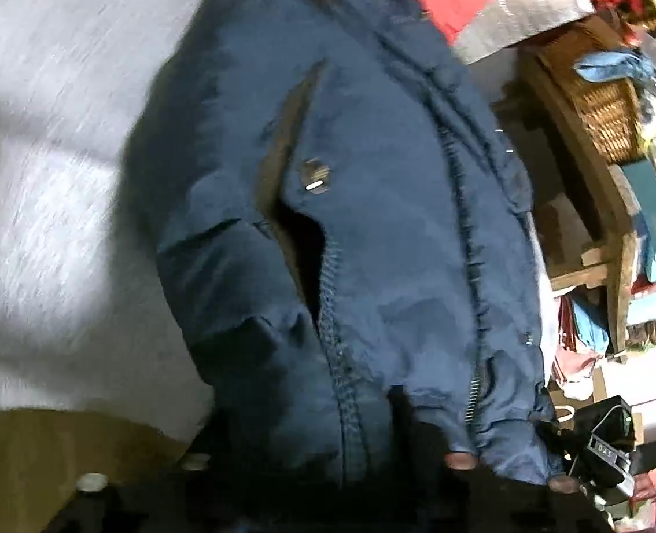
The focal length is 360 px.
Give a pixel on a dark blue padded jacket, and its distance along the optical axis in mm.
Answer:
(354, 208), 167 mm

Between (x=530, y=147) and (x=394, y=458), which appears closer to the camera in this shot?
(x=394, y=458)

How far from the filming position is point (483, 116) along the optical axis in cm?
36.5

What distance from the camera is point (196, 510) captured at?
0.064m

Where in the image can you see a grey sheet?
(7,139)

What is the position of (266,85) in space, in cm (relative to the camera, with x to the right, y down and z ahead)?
(-2.8, -8.4, 14.8)

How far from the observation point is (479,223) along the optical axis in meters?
0.302

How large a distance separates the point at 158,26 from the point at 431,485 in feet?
0.726

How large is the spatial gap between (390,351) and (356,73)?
0.615ft

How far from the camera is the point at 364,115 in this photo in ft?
0.678

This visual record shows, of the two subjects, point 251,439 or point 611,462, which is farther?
point 611,462

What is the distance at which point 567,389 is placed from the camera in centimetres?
122.3

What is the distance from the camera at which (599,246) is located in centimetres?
72.7

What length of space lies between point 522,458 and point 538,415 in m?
0.092

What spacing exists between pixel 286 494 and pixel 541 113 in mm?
1520

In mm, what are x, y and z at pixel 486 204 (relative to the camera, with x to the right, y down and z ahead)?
(162, -66, 337)

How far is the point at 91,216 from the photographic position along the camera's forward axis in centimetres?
10.4

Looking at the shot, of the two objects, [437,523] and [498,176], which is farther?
[498,176]

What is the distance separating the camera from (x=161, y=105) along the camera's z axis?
12.5cm

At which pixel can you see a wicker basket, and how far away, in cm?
(597,104), 71.7 cm
